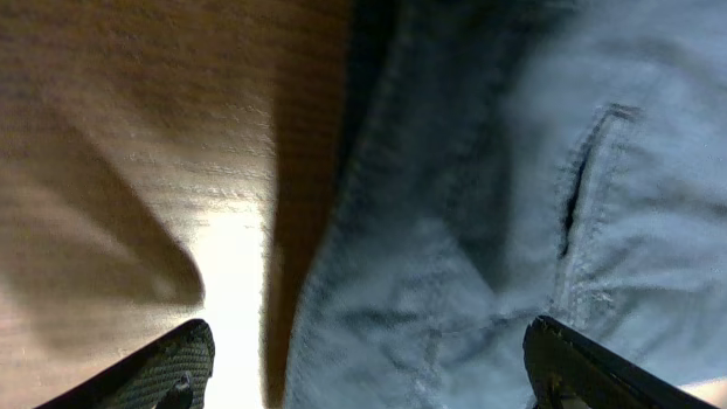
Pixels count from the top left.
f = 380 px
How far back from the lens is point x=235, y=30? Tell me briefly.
From the viewpoint of this photo, point x=235, y=30 is 80 millimetres away.
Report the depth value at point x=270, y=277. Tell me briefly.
Looking through the camera, point x=270, y=277 is about 109 millimetres away.
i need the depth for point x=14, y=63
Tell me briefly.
From where the picture was taken, point x=14, y=63 is about 69 millimetres away.
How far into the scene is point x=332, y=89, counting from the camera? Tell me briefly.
The camera is separated from point x=332, y=89 by 93 millimetres.
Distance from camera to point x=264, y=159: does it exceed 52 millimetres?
yes
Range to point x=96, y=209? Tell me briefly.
Point x=96, y=209 is at a depth of 84 millimetres.
